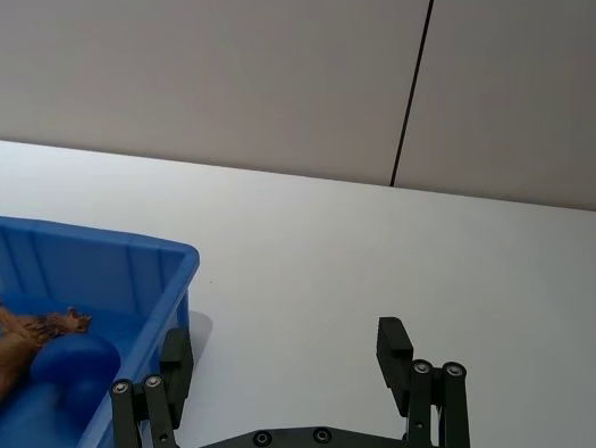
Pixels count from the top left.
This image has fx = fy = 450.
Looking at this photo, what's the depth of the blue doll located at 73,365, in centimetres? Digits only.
25.9
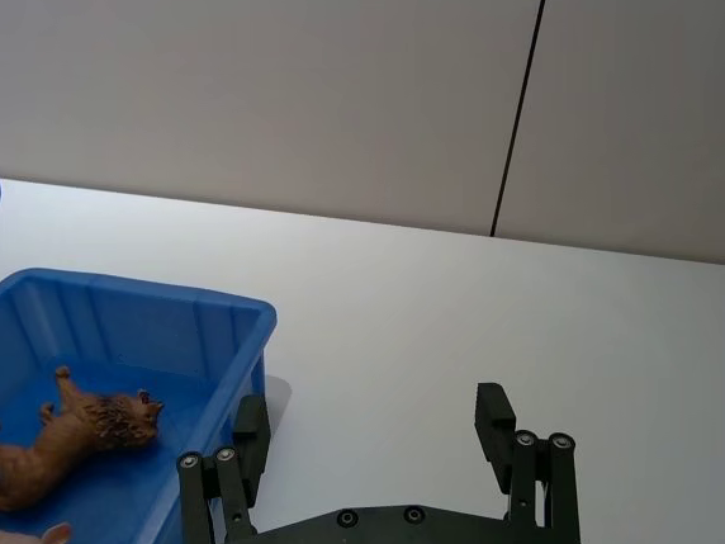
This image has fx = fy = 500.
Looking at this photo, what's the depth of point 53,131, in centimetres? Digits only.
56.1
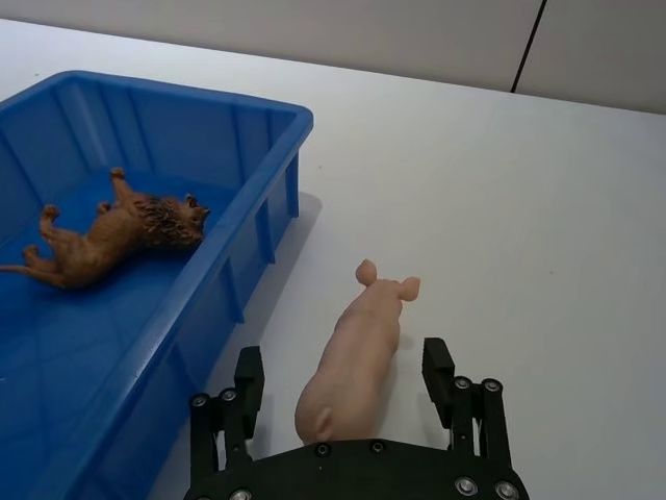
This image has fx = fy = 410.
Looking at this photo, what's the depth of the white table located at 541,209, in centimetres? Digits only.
32.1
